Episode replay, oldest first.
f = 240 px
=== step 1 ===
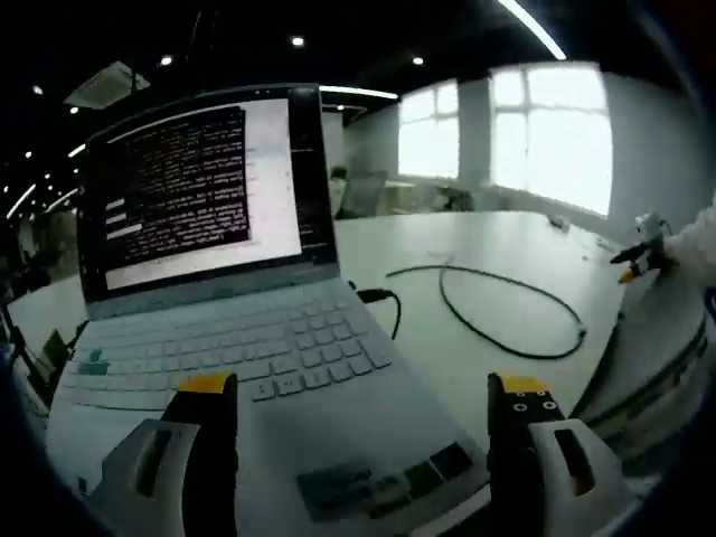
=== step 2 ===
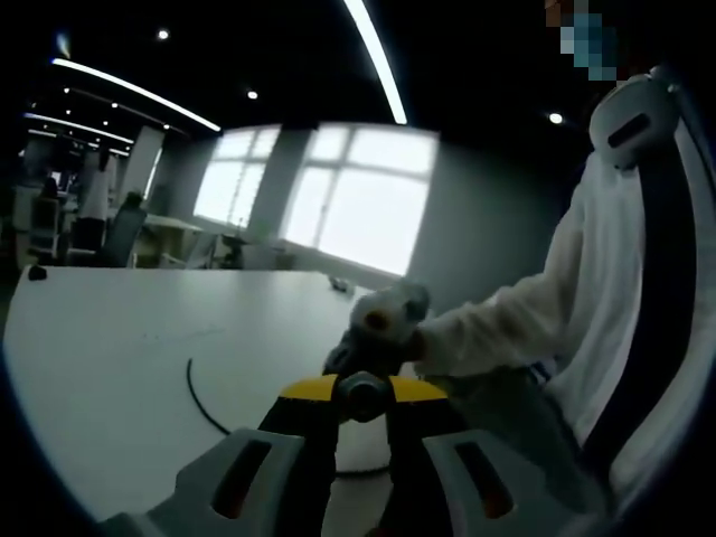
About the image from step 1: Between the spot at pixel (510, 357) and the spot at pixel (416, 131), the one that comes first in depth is the spot at pixel (510, 357).
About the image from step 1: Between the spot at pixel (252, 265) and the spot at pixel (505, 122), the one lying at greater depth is the spot at pixel (505, 122).
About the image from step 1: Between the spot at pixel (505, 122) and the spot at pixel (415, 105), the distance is 1.91 m.
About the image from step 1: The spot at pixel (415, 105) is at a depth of 3.42 m.
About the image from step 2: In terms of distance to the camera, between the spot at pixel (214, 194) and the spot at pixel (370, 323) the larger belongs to the spot at pixel (214, 194).
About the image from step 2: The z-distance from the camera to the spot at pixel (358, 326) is 0.27 m.
